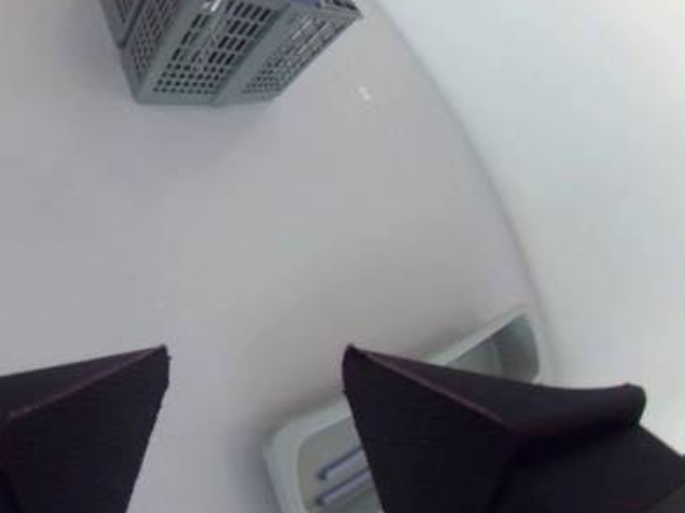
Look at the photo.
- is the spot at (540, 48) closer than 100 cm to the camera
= yes
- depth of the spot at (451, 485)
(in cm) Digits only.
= 6.1
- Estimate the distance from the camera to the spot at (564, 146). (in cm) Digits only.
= 57.5
